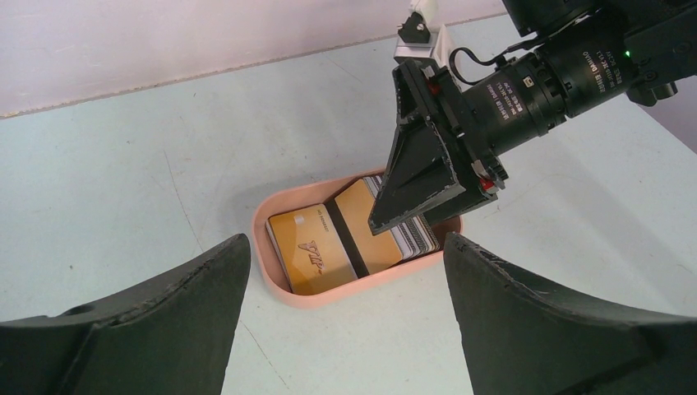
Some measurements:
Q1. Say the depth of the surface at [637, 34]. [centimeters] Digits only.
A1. 18.7

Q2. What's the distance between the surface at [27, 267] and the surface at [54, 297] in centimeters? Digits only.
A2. 3.8

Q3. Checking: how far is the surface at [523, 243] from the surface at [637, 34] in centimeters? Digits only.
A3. 24.0

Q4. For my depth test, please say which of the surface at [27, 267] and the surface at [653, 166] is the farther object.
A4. surface at [653, 166]

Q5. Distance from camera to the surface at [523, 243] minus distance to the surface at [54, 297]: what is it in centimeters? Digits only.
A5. 10.3

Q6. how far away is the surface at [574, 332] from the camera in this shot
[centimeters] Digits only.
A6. 6.3

